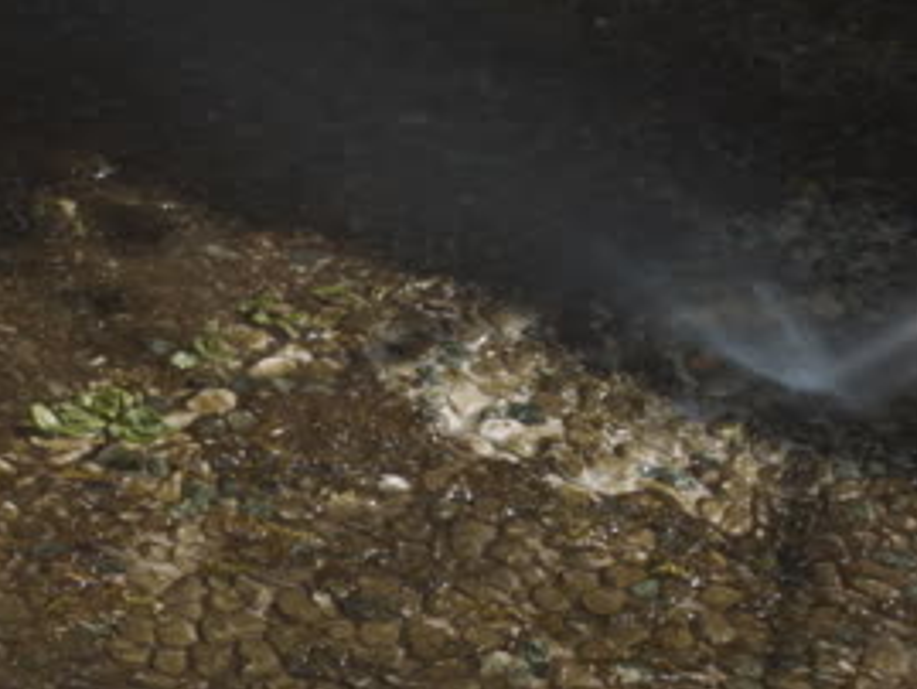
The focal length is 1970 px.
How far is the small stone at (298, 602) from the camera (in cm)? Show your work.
Endpoints: (271, 602), (334, 606)
Actual span ≈ 16.5 cm
Span in the image = √((334 − 271)² + (606 − 602)²) = 63 px
Distance from the camera = focal length × actual span ÷ span in the image = 1970 × 16.5 ÷ 63 = 516.0 cm
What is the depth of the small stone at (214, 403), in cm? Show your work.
Endpoints: (186, 402), (237, 402)
Actual span ≈ 15.6 cm
Span in the image = 237 − 186 = 51 px
Distance from the camera = focal length × actual span ÷ span in the image = 1970 × 15.6 ÷ 51 = 602.6 cm
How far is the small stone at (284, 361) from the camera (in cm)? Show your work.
Endpoints: (253, 378), (307, 349)
Actual span ≈ 19.2 cm
Span in the image = √((307 − 253)² + (378 − 349)²) = 61 px
Distance from the camera = focal length × actual span ÷ span in the image = 1970 × 19.2 ÷ 61 = 620.1 cm
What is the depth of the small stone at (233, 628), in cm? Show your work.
Endpoints: (201, 631), (265, 623)
Actual span ≈ 16.9 cm
Span in the image = √((265 − 201)² + (631 − 623)²) = 64 px
Distance from the camera = focal length × actual span ÷ span in the image = 1970 × 16.9 ÷ 64 = 520.2 cm
